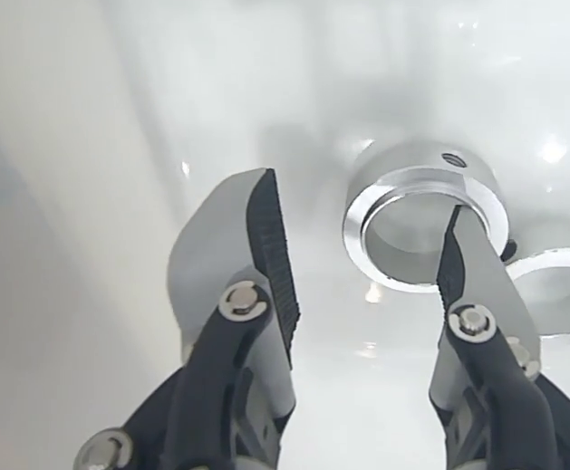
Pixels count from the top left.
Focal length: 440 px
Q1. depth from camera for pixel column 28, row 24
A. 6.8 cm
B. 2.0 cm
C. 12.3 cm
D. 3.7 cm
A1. C

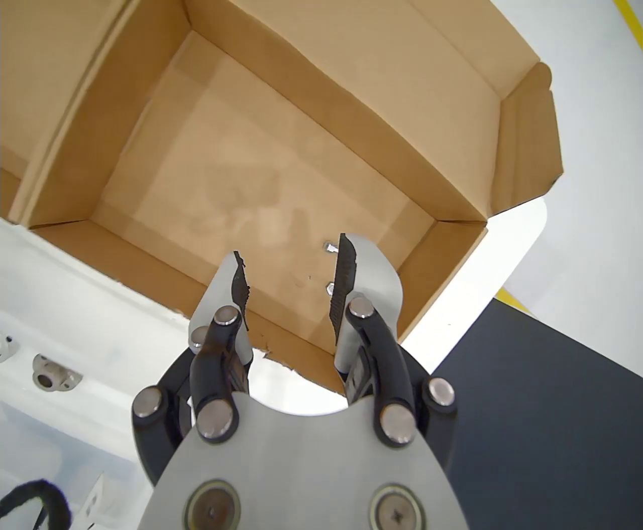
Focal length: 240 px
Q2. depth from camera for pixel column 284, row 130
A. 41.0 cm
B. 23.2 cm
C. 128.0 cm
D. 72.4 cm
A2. B

